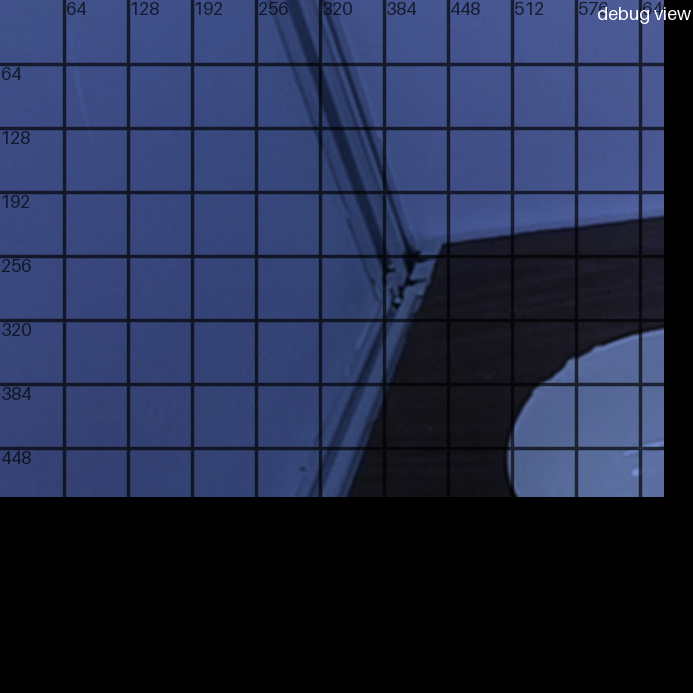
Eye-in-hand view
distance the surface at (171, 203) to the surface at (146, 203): 0.02 m.
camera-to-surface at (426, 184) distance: 0.52 m.
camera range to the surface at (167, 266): 0.32 m.
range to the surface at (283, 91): 0.45 m.
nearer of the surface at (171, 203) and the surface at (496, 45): The surface at (171, 203).
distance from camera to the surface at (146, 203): 0.31 m.
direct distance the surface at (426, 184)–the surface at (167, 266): 0.26 m.
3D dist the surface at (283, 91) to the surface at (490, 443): 0.26 m.
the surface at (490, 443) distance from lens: 0.31 m.
